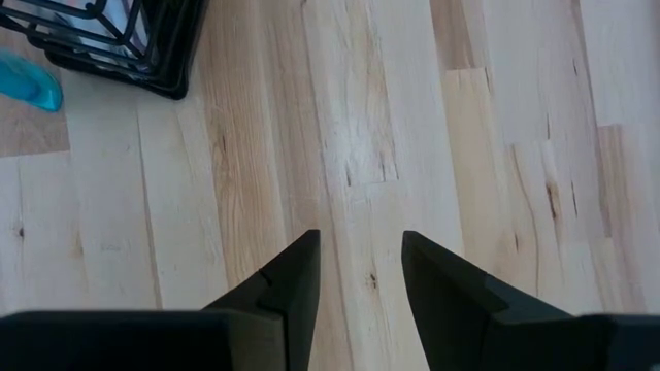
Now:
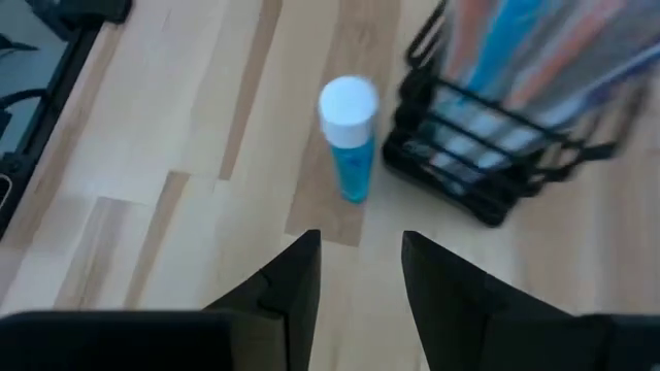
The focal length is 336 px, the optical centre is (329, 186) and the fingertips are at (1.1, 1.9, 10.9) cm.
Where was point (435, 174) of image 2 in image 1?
[115, 69]
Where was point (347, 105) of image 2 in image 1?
out of view
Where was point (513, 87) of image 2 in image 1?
out of view
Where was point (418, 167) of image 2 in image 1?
[95, 66]
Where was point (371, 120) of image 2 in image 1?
out of view
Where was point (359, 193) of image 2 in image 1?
[51, 101]
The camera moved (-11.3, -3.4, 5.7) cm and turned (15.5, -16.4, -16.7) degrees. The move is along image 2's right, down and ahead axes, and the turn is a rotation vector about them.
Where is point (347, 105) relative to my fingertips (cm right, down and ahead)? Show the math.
Match in image 1: out of view, so can't triangulate
Depth by eye ≈ 12.6 cm
Right of the camera = (x − centre x) × depth ÷ focal length = (347 − 329) × 12.6 ÷ 336 = 0.7 cm
Down from the camera = (y − centre y) × depth ÷ focal length = (105 − 186) × 12.6 ÷ 336 = -3.0 cm
Offset = (right, down, depth) − fingertips = (0.7, -3.0, 12.6) − (1.1, 1.9, 10.9) = (-0.4, -4.9, 1.7) cm
Would the fingertips close on that exact spot? no
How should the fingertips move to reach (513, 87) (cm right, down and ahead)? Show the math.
Match in image 1: out of view, so can't triangulate
Depth by eye ≈ 12.0 cm
Right of the camera = (x − centre x) × depth ÷ focal length = (513 − 329) × 12.0 ÷ 336 = 6.6 cm
Down from the camera = (y − centre y) × depth ÷ focal length = (87 − 186) × 12.0 ÷ 336 = -3.5 cm
Offset = (right, down, depth) − fingertips = (6.6, -3.5, 12.0) − (1.1, 1.9, 10.9) = (5.5, -5.4, 1.1) cm
Would the fingertips close on that exact spot? no
